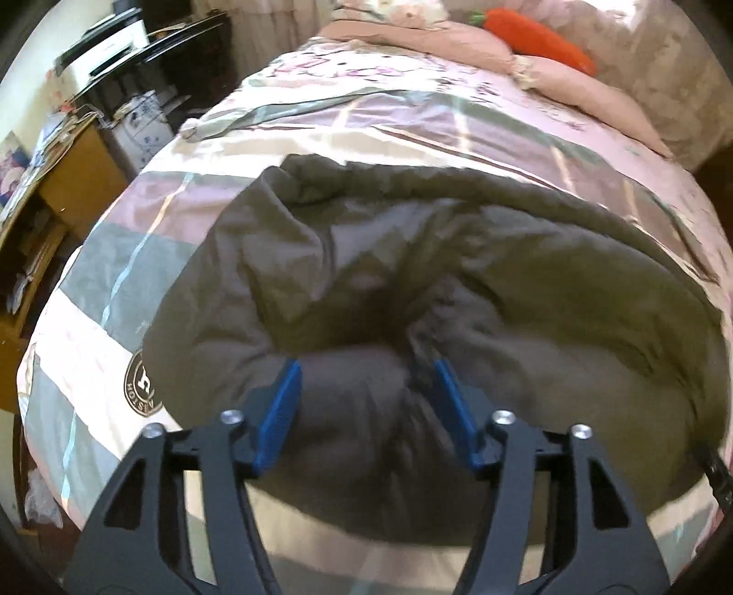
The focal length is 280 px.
Query: Guess how far the bed at pixel column 138, row 256 is from the lens. Answer "NOT_FOUND" if you can't see it.
Result: 29.0cm
Query: what is distance of pixel column 448, row 211 to the camera
Result: 15.0cm
Query: Do you see an olive-grey garment anywhere?
Result: Yes
